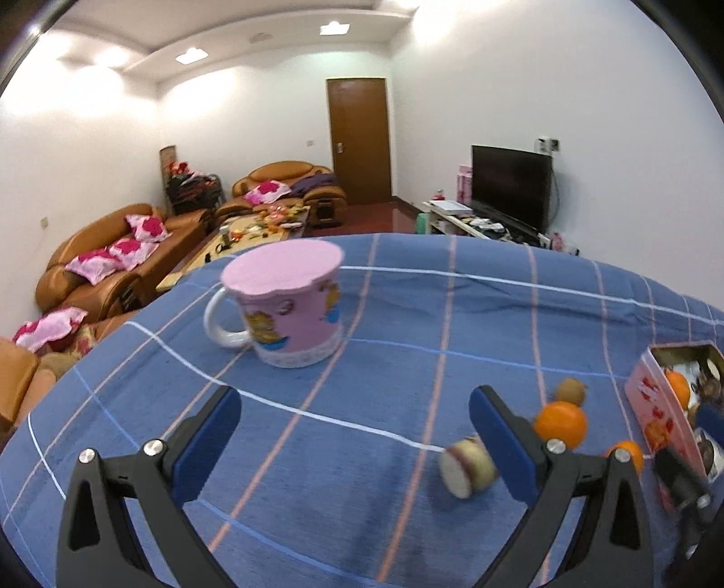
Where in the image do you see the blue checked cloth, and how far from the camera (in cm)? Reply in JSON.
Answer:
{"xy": [407, 316], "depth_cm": 26.7}

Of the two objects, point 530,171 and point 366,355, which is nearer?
point 366,355

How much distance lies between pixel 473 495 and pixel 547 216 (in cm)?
156.4

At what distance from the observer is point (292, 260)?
21.6cm

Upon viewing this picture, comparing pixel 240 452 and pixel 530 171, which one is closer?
pixel 240 452

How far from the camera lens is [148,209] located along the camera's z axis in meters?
2.50

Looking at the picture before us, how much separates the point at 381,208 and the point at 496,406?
4136 mm

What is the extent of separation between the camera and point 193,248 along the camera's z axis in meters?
2.42

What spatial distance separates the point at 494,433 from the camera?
82 mm

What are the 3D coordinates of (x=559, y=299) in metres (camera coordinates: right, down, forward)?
(0.209, -0.011, 0.225)

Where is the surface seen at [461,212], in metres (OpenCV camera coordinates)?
(0.776, -0.701, 1.807)

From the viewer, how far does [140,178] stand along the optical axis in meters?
2.60

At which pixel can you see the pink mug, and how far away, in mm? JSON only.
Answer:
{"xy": [289, 307], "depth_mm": 194}

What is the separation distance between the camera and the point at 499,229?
145.4 centimetres

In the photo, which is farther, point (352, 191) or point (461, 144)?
point (352, 191)

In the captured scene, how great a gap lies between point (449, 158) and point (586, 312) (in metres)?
2.64

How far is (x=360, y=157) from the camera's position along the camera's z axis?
12.148ft

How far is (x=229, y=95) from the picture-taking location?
2824 millimetres

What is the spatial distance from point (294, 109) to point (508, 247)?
4150mm
